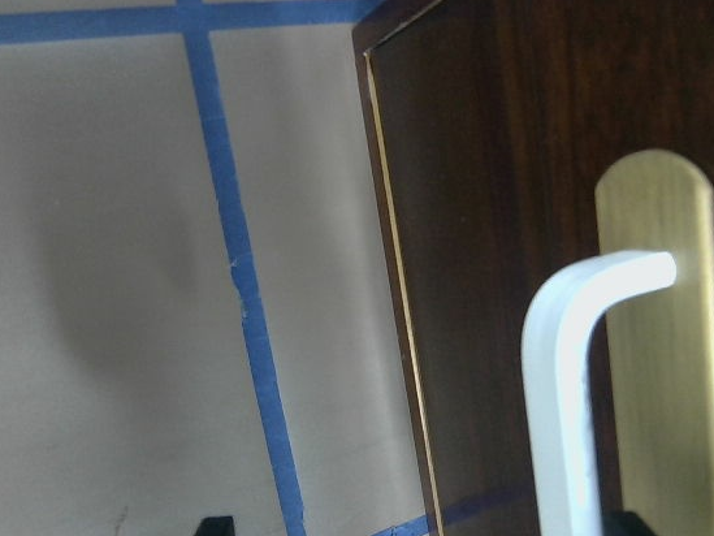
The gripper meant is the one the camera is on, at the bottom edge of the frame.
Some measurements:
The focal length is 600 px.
left or right to line up w/ the brass plate at (656, 198)?
Right
How far off is the white bent handle from the fingertips in each gripper direction?
Right 2.8 cm, up 6.3 cm, back 3.3 cm
Looking at the wrist camera feed, what's the up/down separation between the brass plate at (656, 198) and the gripper's pointing line?
Up 8.5 cm
